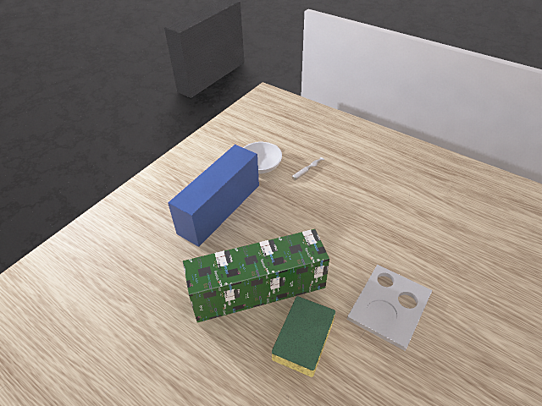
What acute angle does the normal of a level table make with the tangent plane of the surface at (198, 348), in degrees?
90°
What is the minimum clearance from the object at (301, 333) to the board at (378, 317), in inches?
0.8 inches
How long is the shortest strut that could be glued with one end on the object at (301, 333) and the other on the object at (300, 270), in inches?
0.7 inches
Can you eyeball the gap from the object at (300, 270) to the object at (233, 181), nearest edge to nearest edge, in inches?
3.4 inches
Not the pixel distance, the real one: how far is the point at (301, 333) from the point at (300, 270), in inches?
3.6 inches
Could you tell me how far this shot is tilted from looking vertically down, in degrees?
44°
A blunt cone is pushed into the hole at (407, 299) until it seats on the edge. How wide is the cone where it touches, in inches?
1.2 inches
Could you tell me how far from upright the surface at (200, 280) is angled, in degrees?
90°
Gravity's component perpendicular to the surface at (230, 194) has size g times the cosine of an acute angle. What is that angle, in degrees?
90°
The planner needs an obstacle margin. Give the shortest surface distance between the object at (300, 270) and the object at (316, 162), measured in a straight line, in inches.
7.9 inches
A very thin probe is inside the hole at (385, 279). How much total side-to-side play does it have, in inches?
1.1 inches
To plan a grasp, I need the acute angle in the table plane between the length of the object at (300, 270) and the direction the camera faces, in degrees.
75°
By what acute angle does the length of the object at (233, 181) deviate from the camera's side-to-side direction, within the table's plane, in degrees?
56°
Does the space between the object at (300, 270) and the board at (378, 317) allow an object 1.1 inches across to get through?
Yes
